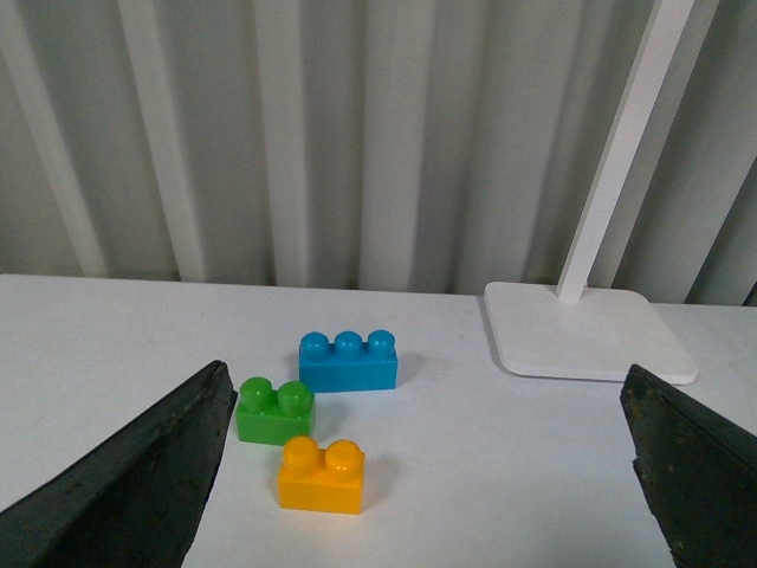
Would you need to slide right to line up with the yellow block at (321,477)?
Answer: No
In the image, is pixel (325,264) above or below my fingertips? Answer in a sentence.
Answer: In the image, pixel (325,264) is above the fingertips.
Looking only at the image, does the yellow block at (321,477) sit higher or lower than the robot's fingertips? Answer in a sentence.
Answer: In the image, the yellow block at (321,477) appears lower than the robot's fingertips.
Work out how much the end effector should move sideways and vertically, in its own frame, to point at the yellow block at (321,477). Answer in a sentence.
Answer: The in-plane displacement from the gripper axis to the yellow block at (321,477) amounts to 2.0 inches left and 9.0 inches down.
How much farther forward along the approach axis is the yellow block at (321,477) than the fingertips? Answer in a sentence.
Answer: The gripper's remaining advance to be level with the yellow block at (321,477) is 6.1 inches.
